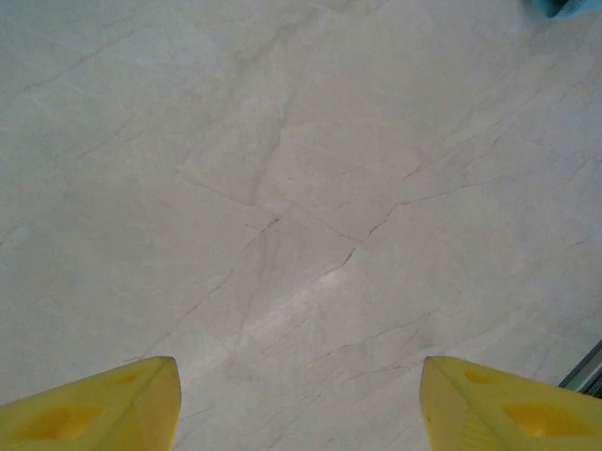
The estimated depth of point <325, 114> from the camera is 0.232m.
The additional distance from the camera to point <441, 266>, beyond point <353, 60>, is 0.058m.
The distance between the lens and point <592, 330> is 0.404m.
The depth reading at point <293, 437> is 0.256m.
